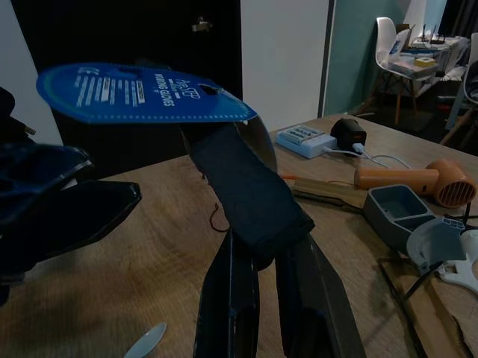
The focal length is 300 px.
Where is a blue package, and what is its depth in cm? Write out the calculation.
Location: (97, 93)
Endpoints: (39, 93), (229, 93)
Span in pixels = 229 − 39 = 190 px
True span ≈ 7.3 cm
Distance from the camera = focal length × true span ÷ span in pixels = 300 × 7.3 ÷ 190 = 11.5 cm
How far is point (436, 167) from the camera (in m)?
0.41
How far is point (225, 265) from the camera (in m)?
0.08
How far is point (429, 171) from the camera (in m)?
0.40
